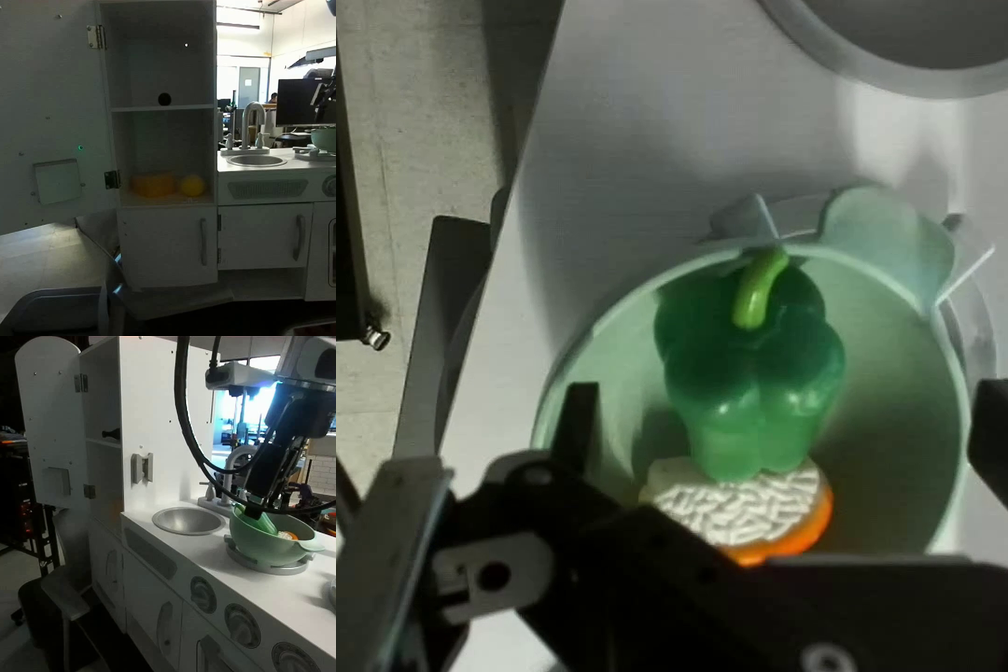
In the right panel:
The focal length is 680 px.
If I'm looking through this camera, how far away is the pale green pot located at (901, 438)? Use cm. Leave out the unit. 18.9
How far into the scene is the surface at (547, 637), counting from the camera? Use cm. Leave out the unit. 10.9
depth check: the surface at (975, 420) vs the surface at (692, 121), which is farther surface at (692, 121)
If I'm looking through this camera, how far away is the green pepper located at (747, 374)? Use cm. Leave out the unit. 16.2
Which is closer to where the photo was taken from, the surface at (837, 615) or the surface at (495, 298)? surface at (837, 615)
